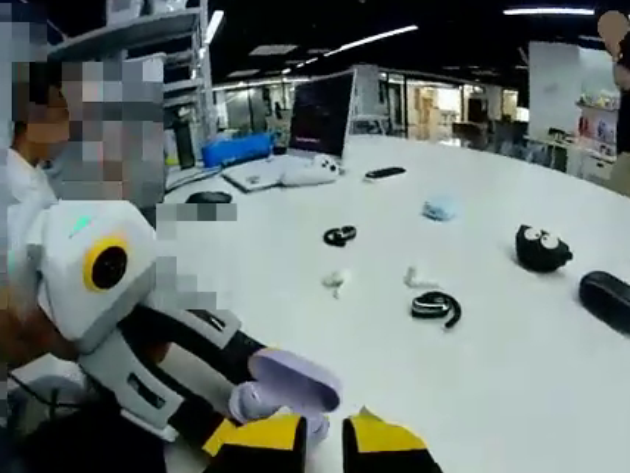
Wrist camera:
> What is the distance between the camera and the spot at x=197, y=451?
~140 millimetres
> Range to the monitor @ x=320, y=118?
~818 millimetres
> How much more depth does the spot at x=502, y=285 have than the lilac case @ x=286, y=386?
~128 millimetres
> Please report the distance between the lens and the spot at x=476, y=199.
~513 millimetres
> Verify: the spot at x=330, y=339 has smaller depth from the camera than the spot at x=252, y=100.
yep
